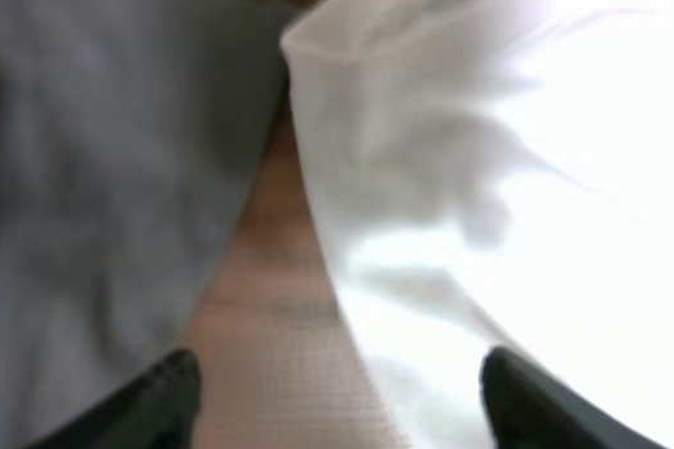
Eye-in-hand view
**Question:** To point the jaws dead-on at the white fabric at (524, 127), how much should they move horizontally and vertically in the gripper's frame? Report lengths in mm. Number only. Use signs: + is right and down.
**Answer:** (59, -40)

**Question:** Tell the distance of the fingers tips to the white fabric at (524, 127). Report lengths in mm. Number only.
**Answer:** 95

